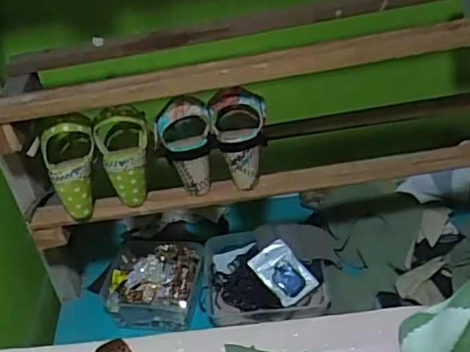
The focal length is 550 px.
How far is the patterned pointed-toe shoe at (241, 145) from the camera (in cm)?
79.4
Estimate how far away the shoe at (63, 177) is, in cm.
81.5
